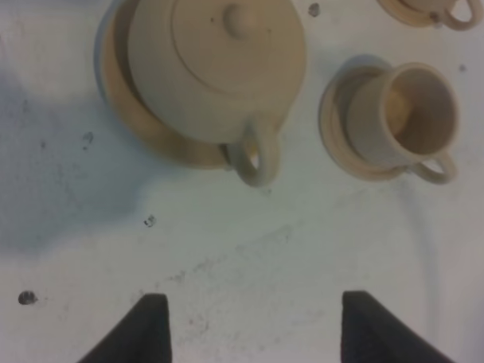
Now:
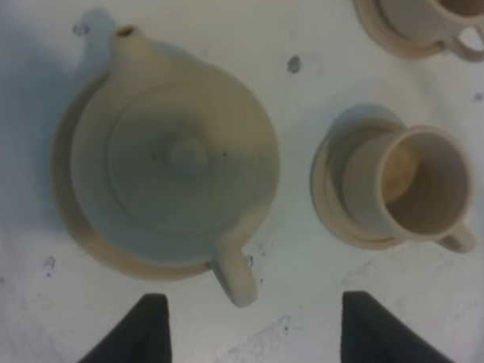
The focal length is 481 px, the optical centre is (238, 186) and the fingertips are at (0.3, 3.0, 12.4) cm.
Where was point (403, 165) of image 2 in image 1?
[397, 110]
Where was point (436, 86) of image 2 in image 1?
[428, 52]
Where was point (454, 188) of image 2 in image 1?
[443, 122]
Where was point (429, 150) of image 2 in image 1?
[422, 92]
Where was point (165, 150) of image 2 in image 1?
[224, 14]
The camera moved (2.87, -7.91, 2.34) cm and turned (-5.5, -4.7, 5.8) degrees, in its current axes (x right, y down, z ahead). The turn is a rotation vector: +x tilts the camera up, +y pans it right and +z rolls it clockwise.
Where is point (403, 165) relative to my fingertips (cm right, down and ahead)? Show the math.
In image 1: (397, 110)
Lens distortion: small
With the camera's turn undone = (397, 110) rotated by (5.5, 4.7, -5.8) degrees = (435, 40)
Shift in y = 40 − 165 = -125 px
Pixels from centre = 40 − 186 = -146 px
Depth = (focal length × move down − pixels from centre × move ahead) ÷ shift = (481 × (-7.91) − (-146) × 2.34) ÷ (-125) = (-3804.71 − (-341.64)) ÷ (-125) = -3463.07 ÷ (-125) = 27.7 cm
Right of the camera = (x − centre x) × depth ÷ focal length = (403 − 238) × 27.7 ÷ 481 = 9.5 cm
Down from the camera = (y − centre y) × depth ÷ focal length = (165 − 186) × 27.7 ÷ 481 = -1.2 cm
From the fingertips = (right, down, depth) − fingertips = (9.5, -1.2, 27.7) − (0.3, 3.0, 12.4) = (9.2, -4.2, 15.3) cm
Between the fingers? no
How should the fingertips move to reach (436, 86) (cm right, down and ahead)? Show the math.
In image 1: (428, 52)
Lens distortion: small
With the camera's turn undone = (428, 52) rotated by (5.5, 4.7, -5.8) degrees = (465, -27)
Shift in y = -27 − 86 = -113 px
Pixels from centre = -27 − 186 = -213 px
Depth = (focal length × move down − pixels from centre × move ahead) ÷ shift = (481 × (-7.91) − (-213) × 2.34) ÷ (-113) = (-3804.71 − (-498.42)) ÷ (-113) = -3306.29 ÷ (-113) = 29.3 cm
Right of the camera = (x − centre x) × depth ÷ focal length = (436 − 238) × 29.3 ÷ 481 = 12.1 cm
Down from the camera = (y − centre y) × depth ÷ focal length = (86 − 186) × 29.3 ÷ 481 = -6.1 cm
From the fingertips = (right, down, depth) − fingertips = (12.1, -6.1, 29.3) − (0.3, 3.0, 12.4) = (11.8, -9.1, 16.9) cm
Between the fingers? no
